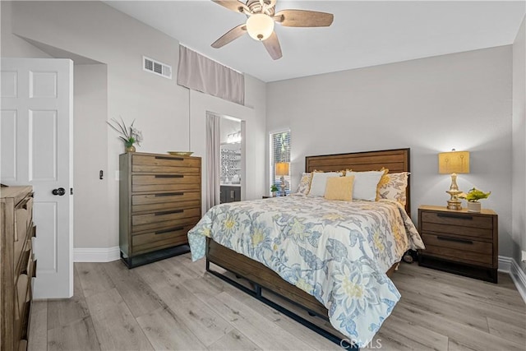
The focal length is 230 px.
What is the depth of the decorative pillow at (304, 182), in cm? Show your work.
Endpoints: (308, 172), (301, 195)
Physical size ≈ 40.1 cm
Size in pixels = √((308 − 301)² + (195 − 172)²) = 24 px
Distance from the camera = focal length × physical size ÷ size in pixels = 230 × 40.1 ÷ 24 = 384.3 cm
